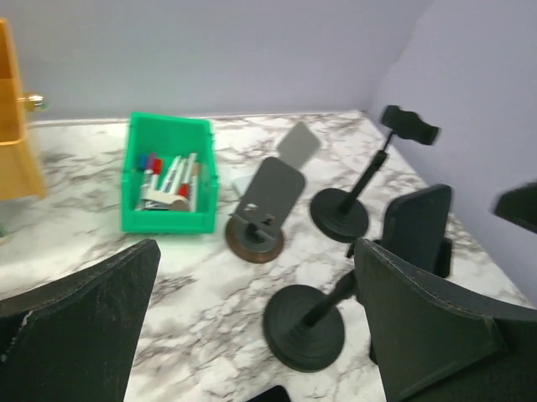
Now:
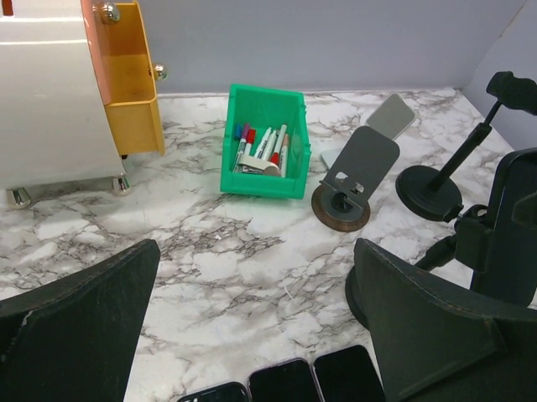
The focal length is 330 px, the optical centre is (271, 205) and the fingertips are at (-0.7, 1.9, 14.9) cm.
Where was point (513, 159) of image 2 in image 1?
[400, 204]
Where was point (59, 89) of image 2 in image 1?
out of view
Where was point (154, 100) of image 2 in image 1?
[23, 140]
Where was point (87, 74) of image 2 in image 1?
out of view
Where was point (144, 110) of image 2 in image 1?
[8, 152]
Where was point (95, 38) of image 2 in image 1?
out of view
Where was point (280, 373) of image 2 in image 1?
out of view
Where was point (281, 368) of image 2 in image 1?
out of view
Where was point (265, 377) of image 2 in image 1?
out of view
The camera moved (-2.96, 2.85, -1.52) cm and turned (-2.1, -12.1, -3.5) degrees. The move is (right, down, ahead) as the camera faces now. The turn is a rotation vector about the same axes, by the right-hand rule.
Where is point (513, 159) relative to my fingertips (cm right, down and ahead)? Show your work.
In image 1: (400, 204)
Lens distortion: small
With the camera's turn undone = (400, 204) rotated by (2.1, 12.1, 3.5) degrees = (489, 202)
Shift in y = 202 - 159 = 43 px
Pixels from centre = 202 - 205 = -3 px
Depth = (focal length * move down - pixels from centre * move ahead) / shift = (330 * 2.85 - (-3) * (-1.52)) / 43 = (940.5 - 4.56) / 43 = 935.94 / 43 = 21.8 cm
Right of the camera ~ 16.3 cm
Down from the camera ~ -3.0 cm
Offset = (right, down, depth) - fingertips = (16.3, -3.0, 21.8) - (-0.7, 1.9, 14.9) = (17.0, -4.9, 6.9) cm
Is that point where the fingertips would close? no
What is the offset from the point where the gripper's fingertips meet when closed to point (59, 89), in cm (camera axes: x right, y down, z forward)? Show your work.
In image 1: out of view, so can't triangulate
Depth ~ 29.3 cm
Right of the camera ~ -19.0 cm
Down from the camera ~ -10.5 cm
Offset = (right, down, depth) - fingertips = (-19.0, -10.5, 29.3) - (-0.7, 1.9, 14.9) = (-18.3, -12.4, 14.4) cm
Is that point where the fingertips would close? no
